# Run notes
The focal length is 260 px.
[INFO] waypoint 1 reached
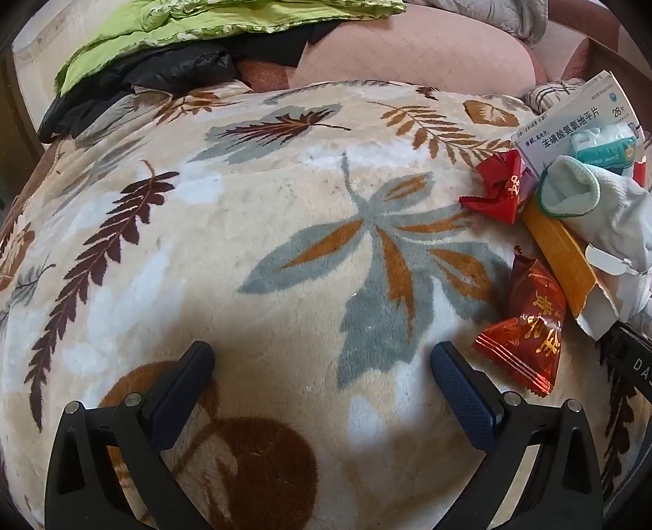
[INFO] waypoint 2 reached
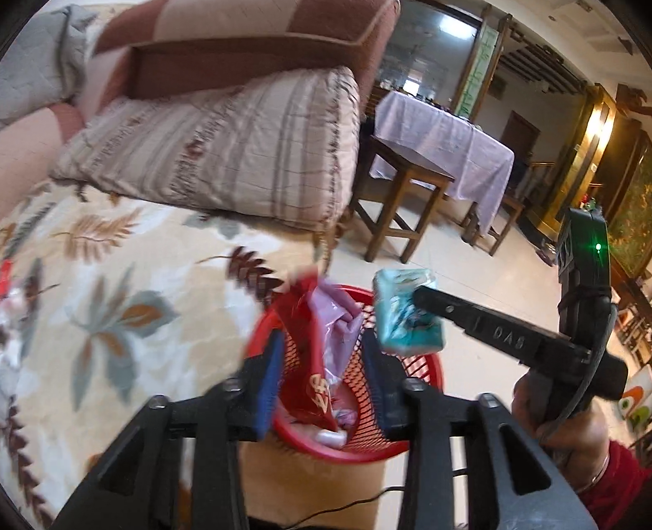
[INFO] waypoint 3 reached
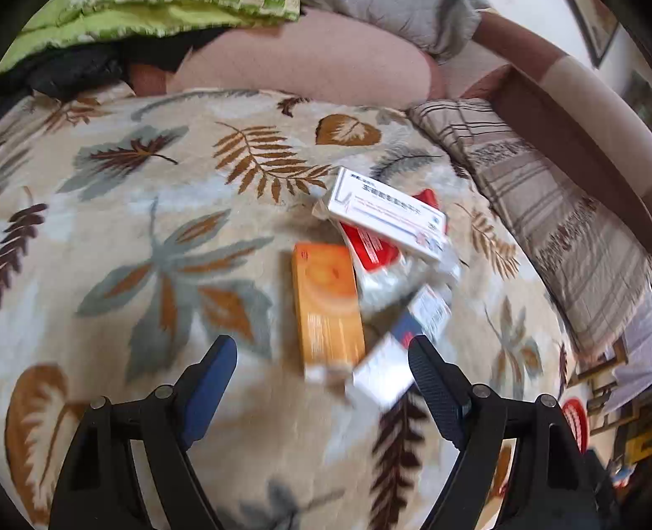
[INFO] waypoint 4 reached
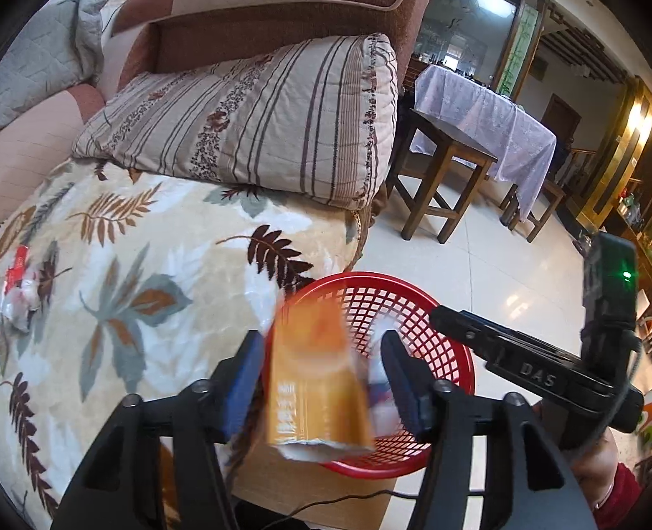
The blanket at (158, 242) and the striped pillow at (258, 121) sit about 22.5 centimetres from each other.
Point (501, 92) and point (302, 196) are 288.6 centimetres apart.
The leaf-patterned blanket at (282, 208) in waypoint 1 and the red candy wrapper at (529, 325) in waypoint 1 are 14.6 centimetres apart.
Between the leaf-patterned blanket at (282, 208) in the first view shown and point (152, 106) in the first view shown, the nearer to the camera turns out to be the leaf-patterned blanket at (282, 208) in the first view shown.
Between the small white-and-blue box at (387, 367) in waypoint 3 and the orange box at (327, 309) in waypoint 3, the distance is 5.8 centimetres.
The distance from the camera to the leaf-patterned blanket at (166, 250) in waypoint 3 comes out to 17.4 centimetres.
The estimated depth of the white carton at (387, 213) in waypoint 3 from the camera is 20.9 centimetres.
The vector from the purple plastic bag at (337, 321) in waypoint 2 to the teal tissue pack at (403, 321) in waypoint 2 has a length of 9.6 centimetres.
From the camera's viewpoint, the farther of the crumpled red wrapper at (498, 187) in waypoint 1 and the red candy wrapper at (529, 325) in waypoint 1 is the crumpled red wrapper.
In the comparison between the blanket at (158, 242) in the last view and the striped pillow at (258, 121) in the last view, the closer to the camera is the blanket.
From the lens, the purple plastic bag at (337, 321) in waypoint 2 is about 11.7 centimetres away.
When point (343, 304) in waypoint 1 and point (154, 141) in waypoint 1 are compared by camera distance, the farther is point (154, 141) in waypoint 1.
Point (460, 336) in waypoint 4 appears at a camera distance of 15.1 centimetres.
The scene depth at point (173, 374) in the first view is 7.5 centimetres.
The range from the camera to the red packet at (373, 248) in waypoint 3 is 22.4 centimetres.
